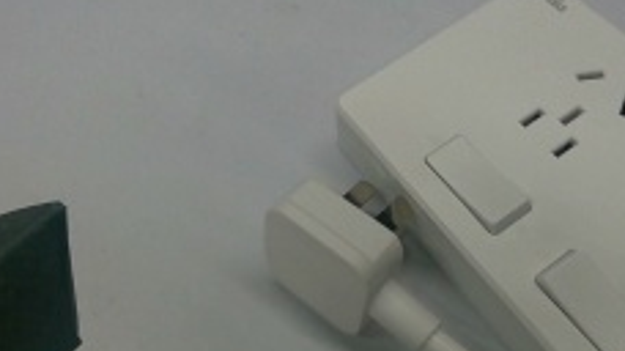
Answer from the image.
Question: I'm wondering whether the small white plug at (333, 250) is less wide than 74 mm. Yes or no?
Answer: yes

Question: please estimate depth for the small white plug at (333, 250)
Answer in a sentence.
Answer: The small white plug at (333, 250) appears at a camera distance of 150 mm.

